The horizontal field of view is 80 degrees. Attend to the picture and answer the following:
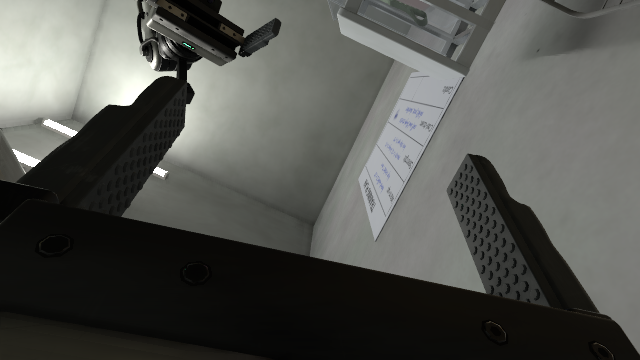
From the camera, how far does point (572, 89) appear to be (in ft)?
2.551

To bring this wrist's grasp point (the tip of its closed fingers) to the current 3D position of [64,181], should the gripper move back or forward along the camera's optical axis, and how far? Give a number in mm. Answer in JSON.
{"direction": "back", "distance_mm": 69}

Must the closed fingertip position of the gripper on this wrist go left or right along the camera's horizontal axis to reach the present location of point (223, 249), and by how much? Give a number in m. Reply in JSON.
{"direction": "left", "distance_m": 0.019}

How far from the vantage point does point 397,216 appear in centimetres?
150.7

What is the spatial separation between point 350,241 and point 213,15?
67.97 inches

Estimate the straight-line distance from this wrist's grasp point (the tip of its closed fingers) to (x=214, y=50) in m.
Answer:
0.421

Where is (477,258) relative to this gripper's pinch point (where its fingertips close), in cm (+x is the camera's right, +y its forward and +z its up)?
(5.0, -2.3, -4.3)

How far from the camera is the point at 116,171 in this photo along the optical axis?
0.095 m

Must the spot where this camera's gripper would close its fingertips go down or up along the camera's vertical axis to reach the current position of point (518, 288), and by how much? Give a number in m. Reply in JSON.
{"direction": "down", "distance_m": 0.046}

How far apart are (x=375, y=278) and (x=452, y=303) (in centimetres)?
1.4

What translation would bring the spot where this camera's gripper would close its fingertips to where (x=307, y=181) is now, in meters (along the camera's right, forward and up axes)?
(-0.134, 3.851, -0.032)

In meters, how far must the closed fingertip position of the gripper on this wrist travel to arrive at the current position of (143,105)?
0.067

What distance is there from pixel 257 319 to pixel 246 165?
4.003m

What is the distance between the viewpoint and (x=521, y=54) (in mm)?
1074

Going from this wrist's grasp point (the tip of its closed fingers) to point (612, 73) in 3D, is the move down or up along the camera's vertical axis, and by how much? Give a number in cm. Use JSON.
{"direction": "up", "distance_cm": 17.6}

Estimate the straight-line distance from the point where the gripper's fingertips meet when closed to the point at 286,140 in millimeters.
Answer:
3787

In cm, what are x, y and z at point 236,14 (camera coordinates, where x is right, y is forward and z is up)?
(-79.5, 362.1, 157.6)

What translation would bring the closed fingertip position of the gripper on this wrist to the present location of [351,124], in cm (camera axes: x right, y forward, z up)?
(31.5, 368.9, 54.4)

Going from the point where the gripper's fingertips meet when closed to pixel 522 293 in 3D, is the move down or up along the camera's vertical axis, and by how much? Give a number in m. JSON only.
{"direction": "down", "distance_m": 0.047}

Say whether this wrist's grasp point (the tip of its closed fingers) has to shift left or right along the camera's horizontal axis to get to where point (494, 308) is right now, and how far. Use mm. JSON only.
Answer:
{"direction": "right", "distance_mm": 29}
